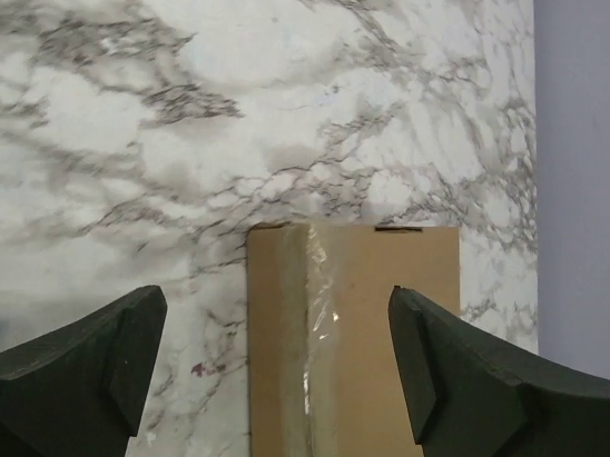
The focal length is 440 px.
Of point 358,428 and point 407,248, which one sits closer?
point 358,428

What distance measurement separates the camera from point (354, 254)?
28.0 centimetres

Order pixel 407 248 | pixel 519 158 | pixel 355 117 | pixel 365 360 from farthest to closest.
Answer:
pixel 519 158 → pixel 355 117 → pixel 407 248 → pixel 365 360

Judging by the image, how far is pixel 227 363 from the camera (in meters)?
0.285

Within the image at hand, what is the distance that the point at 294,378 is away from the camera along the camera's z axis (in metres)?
0.259

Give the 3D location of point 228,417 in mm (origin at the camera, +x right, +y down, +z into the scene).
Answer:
(-51, 126, 284)

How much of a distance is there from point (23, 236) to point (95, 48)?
0.107 metres

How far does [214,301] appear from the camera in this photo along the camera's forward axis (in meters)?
0.280

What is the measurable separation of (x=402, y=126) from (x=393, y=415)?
26.8cm

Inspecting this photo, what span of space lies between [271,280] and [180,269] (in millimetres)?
56

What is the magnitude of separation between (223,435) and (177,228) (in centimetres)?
14.0

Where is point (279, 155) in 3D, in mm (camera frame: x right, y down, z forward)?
(-19, -54, 323)

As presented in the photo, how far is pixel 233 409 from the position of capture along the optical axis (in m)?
0.287

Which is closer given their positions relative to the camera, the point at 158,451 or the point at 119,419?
the point at 119,419

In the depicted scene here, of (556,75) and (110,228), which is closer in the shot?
(110,228)

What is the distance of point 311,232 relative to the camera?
0.256 metres

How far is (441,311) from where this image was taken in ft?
0.385

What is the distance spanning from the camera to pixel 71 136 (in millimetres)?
224

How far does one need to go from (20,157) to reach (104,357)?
0.505ft

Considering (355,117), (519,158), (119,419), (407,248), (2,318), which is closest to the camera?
(119,419)

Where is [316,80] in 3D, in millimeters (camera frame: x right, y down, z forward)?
(9, -118, 352)

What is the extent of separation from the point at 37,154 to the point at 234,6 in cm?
16.6

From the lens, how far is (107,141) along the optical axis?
0.777 feet
